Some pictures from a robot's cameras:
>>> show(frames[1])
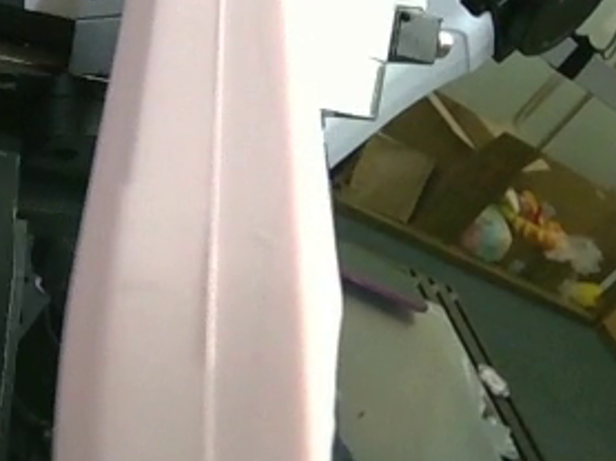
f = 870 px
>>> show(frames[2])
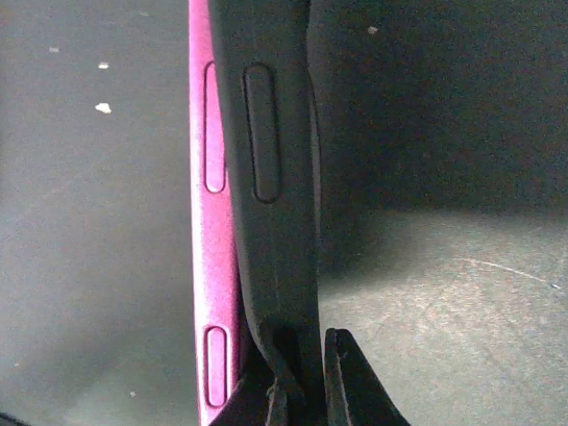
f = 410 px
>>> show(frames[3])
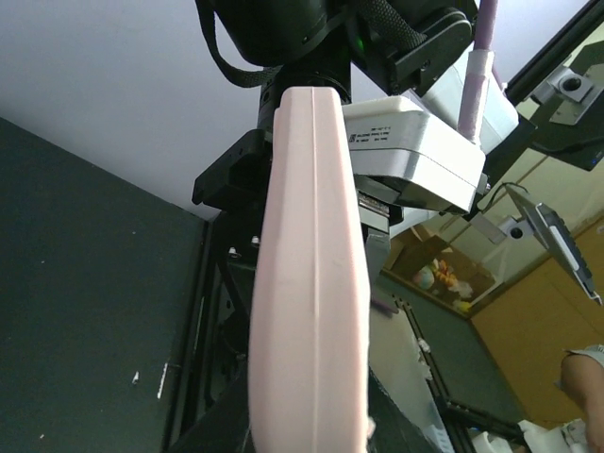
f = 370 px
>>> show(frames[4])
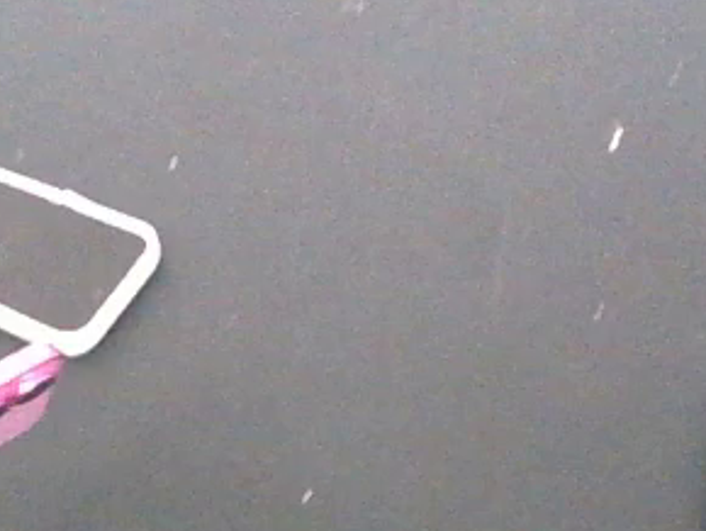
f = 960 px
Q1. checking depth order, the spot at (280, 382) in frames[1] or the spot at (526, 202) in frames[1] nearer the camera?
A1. the spot at (280, 382) in frames[1]

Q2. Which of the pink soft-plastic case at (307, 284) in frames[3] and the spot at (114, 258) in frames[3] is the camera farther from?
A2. the spot at (114, 258) in frames[3]

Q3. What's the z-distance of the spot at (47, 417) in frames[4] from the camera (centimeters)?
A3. ~40.9 centimeters

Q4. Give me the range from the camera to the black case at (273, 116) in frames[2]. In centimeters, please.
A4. ~5.3 centimeters

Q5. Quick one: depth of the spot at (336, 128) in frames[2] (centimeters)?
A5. ~13.2 centimeters

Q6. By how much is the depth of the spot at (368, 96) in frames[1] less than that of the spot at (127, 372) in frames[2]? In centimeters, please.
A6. 9.9 centimeters

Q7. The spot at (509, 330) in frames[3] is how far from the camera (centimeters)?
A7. ~338.8 centimeters

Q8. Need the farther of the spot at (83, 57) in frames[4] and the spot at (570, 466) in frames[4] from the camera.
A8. the spot at (83, 57) in frames[4]

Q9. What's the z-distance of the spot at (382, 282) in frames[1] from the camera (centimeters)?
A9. ~92.0 centimeters

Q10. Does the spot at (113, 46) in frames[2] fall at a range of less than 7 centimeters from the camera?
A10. nope

